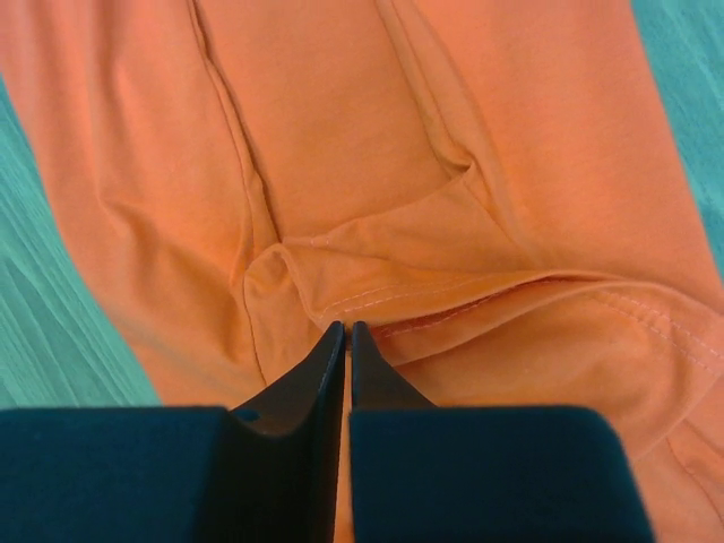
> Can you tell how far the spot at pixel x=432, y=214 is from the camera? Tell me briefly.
Around 17.0 centimeters.
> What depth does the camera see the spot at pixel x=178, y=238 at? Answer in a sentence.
It's 19.5 centimeters away.
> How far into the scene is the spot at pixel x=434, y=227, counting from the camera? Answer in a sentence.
The depth is 17.1 centimeters.
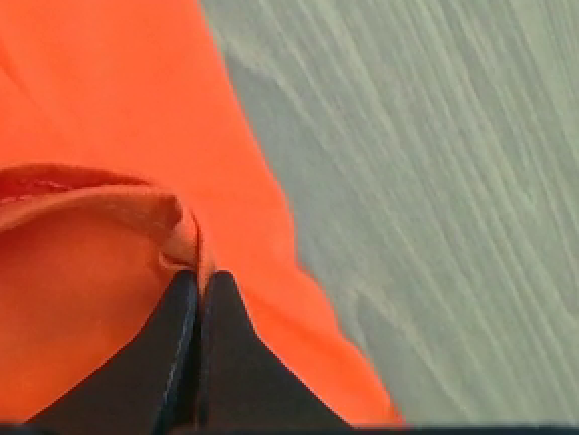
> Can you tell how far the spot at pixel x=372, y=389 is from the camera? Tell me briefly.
Around 30.7 centimeters.
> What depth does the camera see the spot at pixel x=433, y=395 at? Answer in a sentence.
It's 34.3 centimeters away.
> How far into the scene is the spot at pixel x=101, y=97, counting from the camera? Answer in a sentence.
The depth is 24.6 centimeters.
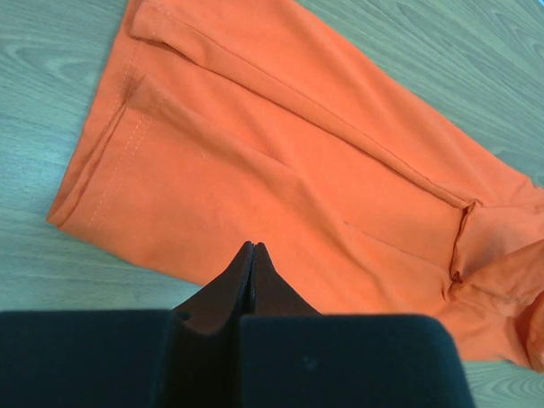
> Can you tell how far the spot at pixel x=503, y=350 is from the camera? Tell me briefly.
Around 41.5 centimeters.
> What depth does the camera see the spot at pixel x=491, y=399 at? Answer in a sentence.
It's 42.9 centimeters away.
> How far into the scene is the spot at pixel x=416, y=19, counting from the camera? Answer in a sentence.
The depth is 35.9 centimeters.
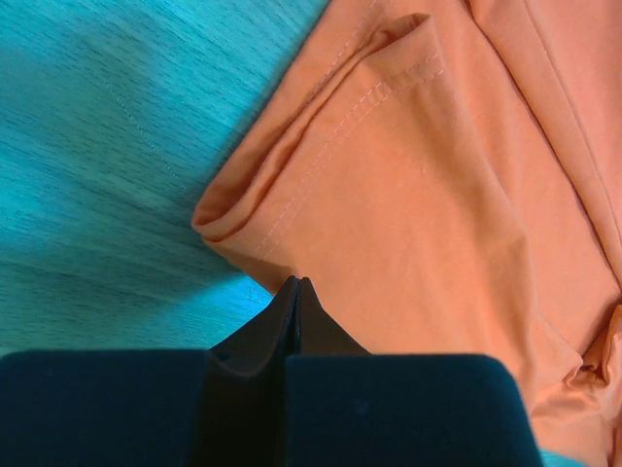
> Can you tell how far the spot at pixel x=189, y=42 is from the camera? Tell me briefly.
Around 11.4 centimeters.
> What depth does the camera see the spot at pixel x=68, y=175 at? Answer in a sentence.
It's 11.2 centimeters away.
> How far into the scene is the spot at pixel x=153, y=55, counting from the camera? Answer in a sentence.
The depth is 11.1 centimeters.
